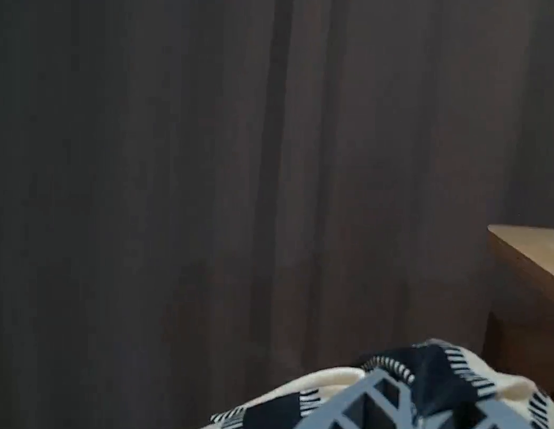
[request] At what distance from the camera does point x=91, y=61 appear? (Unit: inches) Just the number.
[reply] 35.8
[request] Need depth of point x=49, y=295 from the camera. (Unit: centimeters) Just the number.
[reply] 99.5
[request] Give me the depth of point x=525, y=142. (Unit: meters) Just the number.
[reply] 0.948
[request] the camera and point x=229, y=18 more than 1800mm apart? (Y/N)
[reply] N
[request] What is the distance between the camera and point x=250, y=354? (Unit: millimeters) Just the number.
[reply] 1019
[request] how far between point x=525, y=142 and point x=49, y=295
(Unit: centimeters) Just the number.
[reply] 93.9
